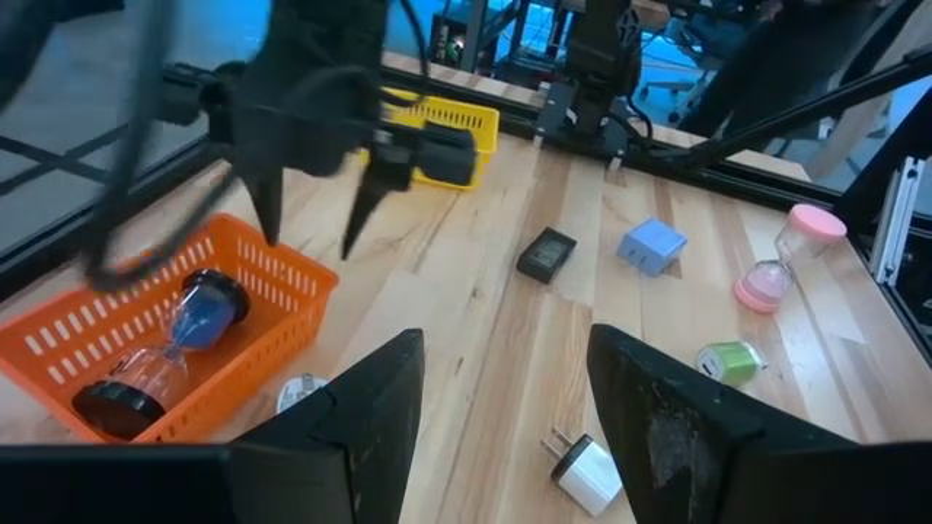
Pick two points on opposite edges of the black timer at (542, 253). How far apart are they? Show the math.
Real size ≈ 3.5 cm
Edges: (530, 245), (561, 265)
Size in pixels = √((561 − 530)² + (265 − 245)²) = 37 px
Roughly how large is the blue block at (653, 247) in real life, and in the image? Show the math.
Real size ≈ 4.8 cm
Edges: (629, 231), (671, 259)
Size in pixels = √((671 − 629)² + (259 − 231)²) = 50 px
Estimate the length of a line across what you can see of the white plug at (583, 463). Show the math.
Real size ≈ 3.2 cm
Edges: (562, 486), (598, 447)
Size in pixels = √((598 − 562)² + (486 − 447)²) = 53 px
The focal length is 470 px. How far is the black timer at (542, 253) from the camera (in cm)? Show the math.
Distance = focal length × real size ÷ size in pixels = 470 × 3.5 ÷ 37 = 44.5 cm
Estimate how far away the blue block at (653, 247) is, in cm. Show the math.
Distance = focal length × real size ÷ size in pixels = 470 × 4.8 ÷ 50 = 45.1 cm
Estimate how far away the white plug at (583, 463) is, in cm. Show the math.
Distance = focal length × real size ÷ size in pixels = 470 × 3.2 ÷ 53 = 28.4 cm
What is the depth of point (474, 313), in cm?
38.6
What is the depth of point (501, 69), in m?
2.694
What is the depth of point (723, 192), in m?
0.626
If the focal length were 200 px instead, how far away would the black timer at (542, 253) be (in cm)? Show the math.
Distance = focal length × real size ÷ size in pixels = 200 × 3.5 ÷ 37 = 18.9 cm
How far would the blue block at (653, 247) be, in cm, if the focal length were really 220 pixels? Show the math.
Distance = focal length × real size ÷ size in pixels = 220 × 4.8 ÷ 50 = 21.1 cm
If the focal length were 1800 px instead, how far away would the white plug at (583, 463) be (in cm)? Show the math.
Distance = focal length × real size ÷ size in pixels = 1800 × 3.2 ÷ 53 = 108.7 cm
